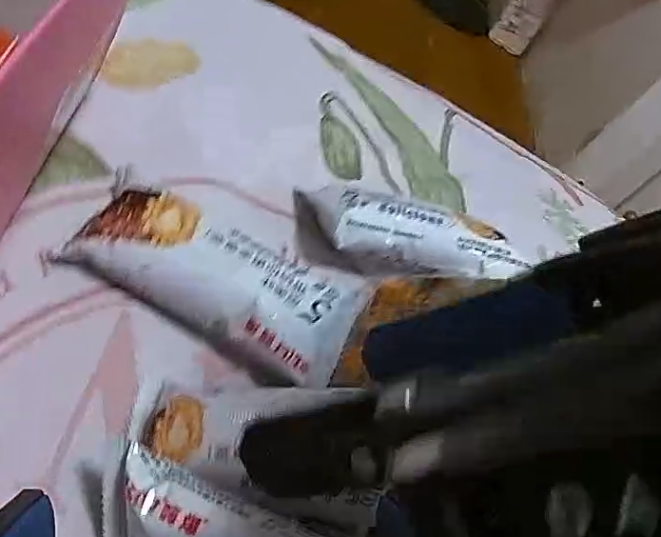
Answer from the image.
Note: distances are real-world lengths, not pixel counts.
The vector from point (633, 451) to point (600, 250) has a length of 9.4cm.
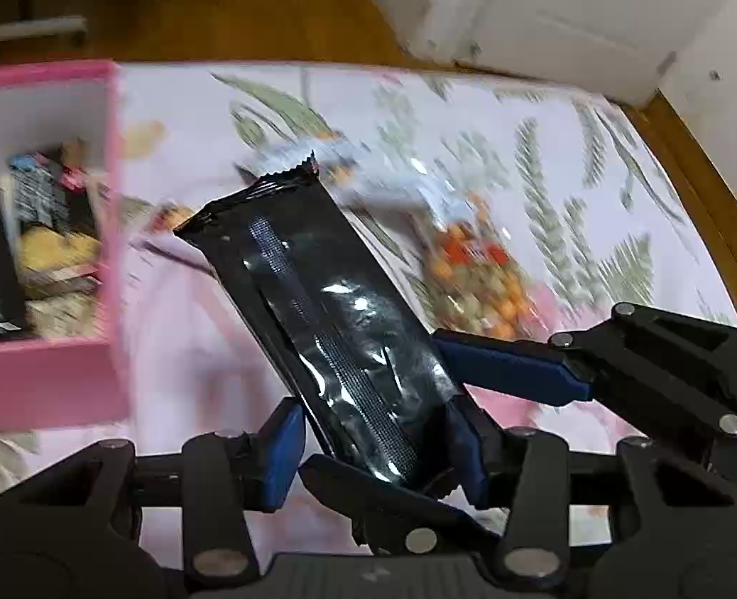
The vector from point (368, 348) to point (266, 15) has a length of 142.9cm.
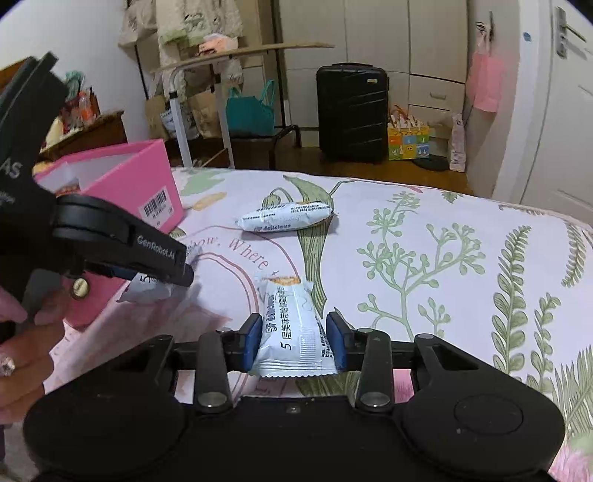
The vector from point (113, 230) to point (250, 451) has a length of 9.8cm.
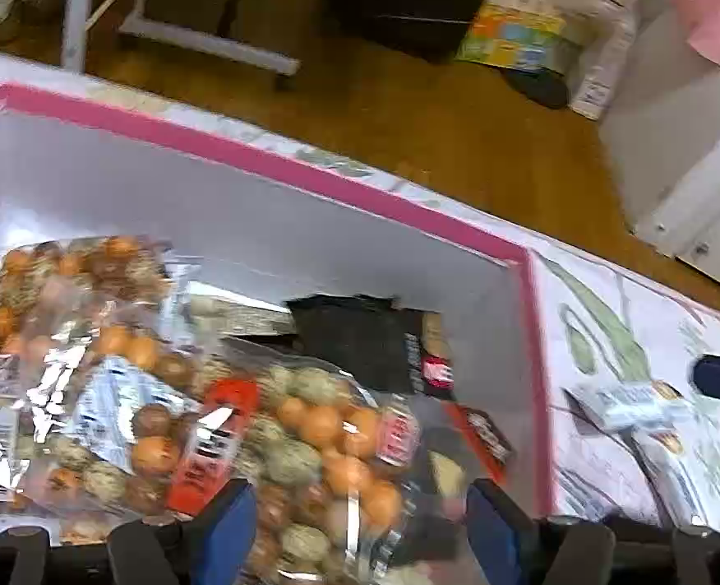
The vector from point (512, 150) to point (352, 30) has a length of 49.1cm.
